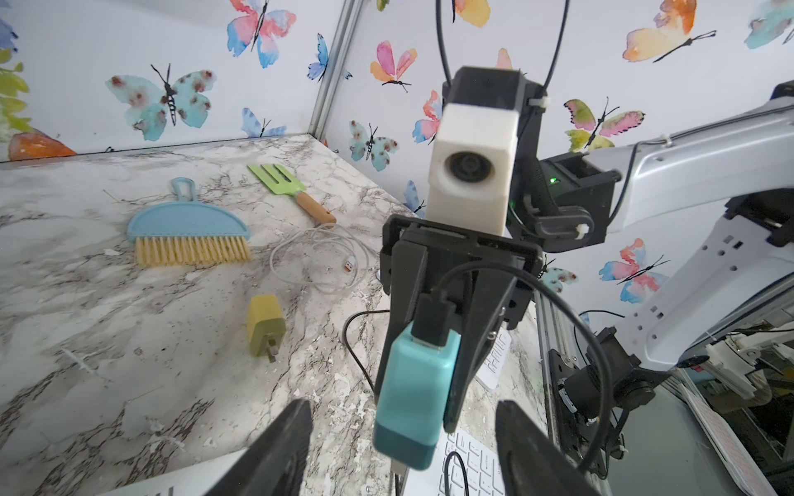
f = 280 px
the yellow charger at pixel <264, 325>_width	3.9 cm
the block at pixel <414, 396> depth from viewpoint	10.2 cm
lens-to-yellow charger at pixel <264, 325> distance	27.8 cm
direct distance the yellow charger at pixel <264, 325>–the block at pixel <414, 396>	22.6 cm
